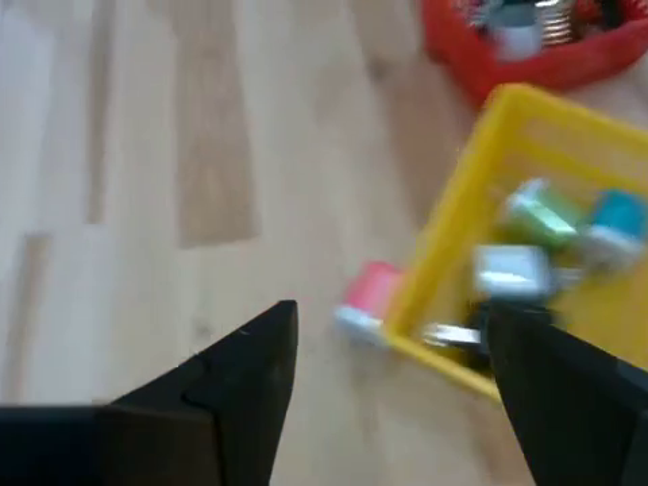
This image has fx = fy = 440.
I need to know which of the pink charger at pixel (367, 300) and the spot at pixel (204, 258) is farther from the camera. Return JSON.
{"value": "spot at pixel (204, 258)"}

I need to know which of the spot at pixel (243, 350) and the spot at pixel (238, 301) is farther from the camera. Return JSON.
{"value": "spot at pixel (238, 301)"}

I need to know which of the spot at pixel (56, 111) and the spot at pixel (58, 265) is farther from the camera. Return JSON.
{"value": "spot at pixel (56, 111)"}

I need to know which of the spot at pixel (409, 54) and the spot at pixel (84, 358) is farther from the camera. Return JSON.
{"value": "spot at pixel (409, 54)"}

Find the real distance, not the image one, between the spot at pixel (56, 111) and the spot at pixel (204, 258). [centimetres] No need to be exact. Return JSON.
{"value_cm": 16}

